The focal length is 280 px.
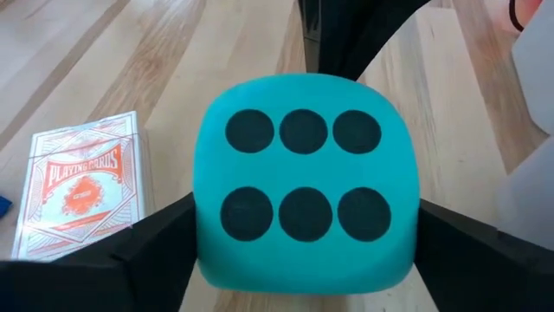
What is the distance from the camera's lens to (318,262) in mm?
86

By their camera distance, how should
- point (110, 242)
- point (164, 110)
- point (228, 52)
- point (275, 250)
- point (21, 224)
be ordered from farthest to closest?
point (228, 52)
point (164, 110)
point (21, 224)
point (275, 250)
point (110, 242)

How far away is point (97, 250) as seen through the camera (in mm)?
62

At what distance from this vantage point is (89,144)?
0.182 meters

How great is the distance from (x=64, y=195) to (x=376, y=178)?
17.2 cm

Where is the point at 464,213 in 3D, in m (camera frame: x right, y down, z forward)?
(0.119, 0.036, 0.179)

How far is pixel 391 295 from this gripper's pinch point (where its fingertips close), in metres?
0.088

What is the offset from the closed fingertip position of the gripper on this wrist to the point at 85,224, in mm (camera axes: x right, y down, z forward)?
(-116, 18, 44)

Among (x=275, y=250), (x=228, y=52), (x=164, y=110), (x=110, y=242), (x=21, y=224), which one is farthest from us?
(x=228, y=52)

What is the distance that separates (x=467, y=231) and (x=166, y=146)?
0.615ft

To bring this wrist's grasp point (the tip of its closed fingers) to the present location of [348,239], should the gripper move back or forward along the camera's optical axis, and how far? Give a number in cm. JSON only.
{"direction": "back", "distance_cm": 2.2}

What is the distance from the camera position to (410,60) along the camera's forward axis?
259mm

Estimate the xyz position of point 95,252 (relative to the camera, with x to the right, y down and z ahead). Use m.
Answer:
(-0.040, 0.021, 0.061)

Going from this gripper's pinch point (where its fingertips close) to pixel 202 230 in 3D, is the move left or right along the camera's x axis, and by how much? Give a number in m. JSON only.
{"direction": "left", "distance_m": 0.035}

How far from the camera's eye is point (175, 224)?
8.0cm

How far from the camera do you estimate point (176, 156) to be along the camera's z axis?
0.200m

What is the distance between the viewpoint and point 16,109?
0.221m

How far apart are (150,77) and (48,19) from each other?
0.150 metres

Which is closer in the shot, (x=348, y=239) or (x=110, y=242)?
(x=110, y=242)

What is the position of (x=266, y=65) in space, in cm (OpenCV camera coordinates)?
(-1.0, -8.2, 25.3)

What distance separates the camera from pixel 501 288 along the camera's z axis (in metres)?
0.063

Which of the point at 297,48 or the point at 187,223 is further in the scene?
the point at 297,48

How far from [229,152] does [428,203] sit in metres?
0.070

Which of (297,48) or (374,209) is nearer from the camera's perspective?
(374,209)

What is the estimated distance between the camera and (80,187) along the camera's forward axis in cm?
16.5

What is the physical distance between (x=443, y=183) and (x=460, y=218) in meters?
0.123

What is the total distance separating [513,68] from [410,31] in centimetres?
9.7
